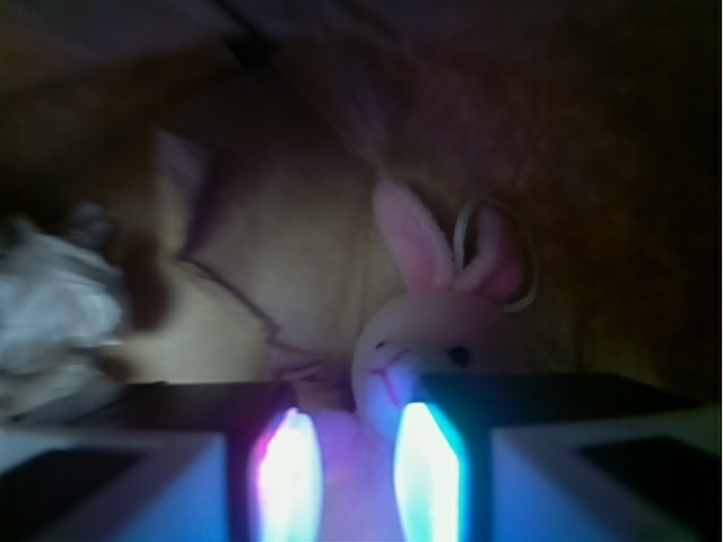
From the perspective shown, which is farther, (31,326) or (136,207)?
(136,207)

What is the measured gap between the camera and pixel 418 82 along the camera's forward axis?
9.5 cm

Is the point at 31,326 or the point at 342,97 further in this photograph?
the point at 342,97

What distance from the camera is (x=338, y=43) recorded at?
0.316 feet

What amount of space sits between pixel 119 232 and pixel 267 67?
62mm

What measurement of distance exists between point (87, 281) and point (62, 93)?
5.2 cm

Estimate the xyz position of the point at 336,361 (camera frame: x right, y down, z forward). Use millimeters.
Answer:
(-2, 24, 102)

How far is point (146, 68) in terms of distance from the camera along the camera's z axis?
9.6 centimetres

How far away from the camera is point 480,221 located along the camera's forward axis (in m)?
0.100

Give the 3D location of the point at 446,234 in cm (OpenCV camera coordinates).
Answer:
(2.8, -1.1, 10.1)

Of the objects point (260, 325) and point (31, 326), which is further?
point (260, 325)

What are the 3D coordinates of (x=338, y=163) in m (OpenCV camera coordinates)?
(-0.002, -0.031, 0.102)

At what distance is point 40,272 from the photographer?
0.079 metres

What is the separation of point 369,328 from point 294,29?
83 millimetres

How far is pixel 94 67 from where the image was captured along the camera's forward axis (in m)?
0.089

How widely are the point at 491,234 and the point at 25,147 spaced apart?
0.129m

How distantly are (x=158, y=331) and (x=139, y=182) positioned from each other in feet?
0.139

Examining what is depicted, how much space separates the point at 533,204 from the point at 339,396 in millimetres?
73

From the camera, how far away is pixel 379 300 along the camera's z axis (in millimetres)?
103

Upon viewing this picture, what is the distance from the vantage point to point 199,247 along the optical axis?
9.7cm

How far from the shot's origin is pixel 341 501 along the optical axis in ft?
0.334
